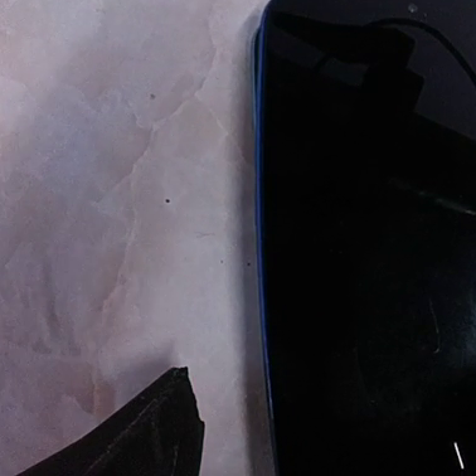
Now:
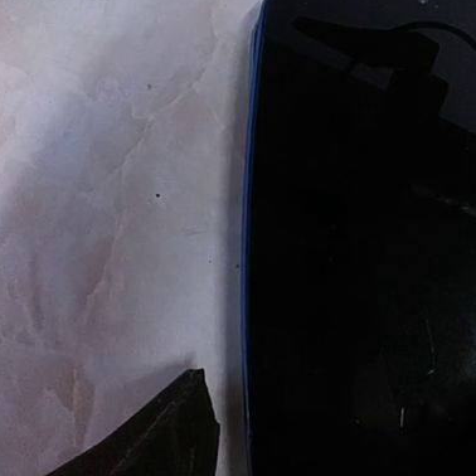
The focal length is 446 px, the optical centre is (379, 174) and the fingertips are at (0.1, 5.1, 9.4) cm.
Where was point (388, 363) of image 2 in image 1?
[396, 346]
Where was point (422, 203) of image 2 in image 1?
[419, 198]
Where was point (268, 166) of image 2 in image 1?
[275, 169]
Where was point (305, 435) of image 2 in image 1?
[322, 417]
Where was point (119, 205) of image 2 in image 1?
[129, 213]
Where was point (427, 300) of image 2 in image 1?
[428, 286]
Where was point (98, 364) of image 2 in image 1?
[117, 368]
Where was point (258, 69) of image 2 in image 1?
[263, 81]
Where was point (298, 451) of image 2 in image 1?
[316, 433]
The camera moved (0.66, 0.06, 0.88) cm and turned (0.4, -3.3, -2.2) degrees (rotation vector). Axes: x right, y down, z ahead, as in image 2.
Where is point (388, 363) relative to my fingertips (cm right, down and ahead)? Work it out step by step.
Match in image 1: (396, 346)
Lens distortion: significant, but it mostly cancels in the depth
Without the rotation = (396, 346) rotated by (-0.4, 3.3, 2.2) degrees = (415, 351)
Disparity in x = 415 - 388 = 27 px
Pixels from centre = 415 - 379 = 36 px
Depth = (focal length · move right - pixels from centre · move ahead) / disparity = (446 · 0.66 - 36 · 0.88) / 27 = (294.36 - 31.68) / 27 = 262.68 / 27 = 9.7 cm
Right of the camera ≈ 0.2 cm
Down from the camera ≈ 4.4 cm
From the fingertips = (right, down, depth) - fingertips = (0.2, 4.4, 9.7) - (0.1, 5.1, 9.4) = (0.1, -0.7, 0.3) cm
Is that point where the fingertips would close? maybe
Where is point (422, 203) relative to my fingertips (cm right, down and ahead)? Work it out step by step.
Match in image 1: (419, 198)
Lens distortion: small
Without the rotation = (419, 198) rotated by (-0.4, 3.3, 2.2) degrees = (444, 203)
Disparity in x = 444 - 422 = 22 px
Pixels from centre = 444 - 379 = 65 px
Depth = (focal length · move right - pixels from centre · move ahead) / disparity = (446 · 0.66 - 65 · 0.88) / 22 = (294.36 - 57.2) / 22 = 237.16 / 22 = 10.8 cm
Right of the camera = (x - centre x) · depth / focal length = (422 - 379) · 10.8 / 446 = 1.0 cm
Down from the camera = (y - centre y) · depth / focal length = (203 - 174) · 10.8 / 446 = 0.7 cm
From the fingertips = (right, down, depth) - fingertips = (1.0, 0.7, 10.8) - (0.1, 5.1, 9.4) = (0.9, -4.4, 1.4) cm
Is that point where the fingertips would close? no
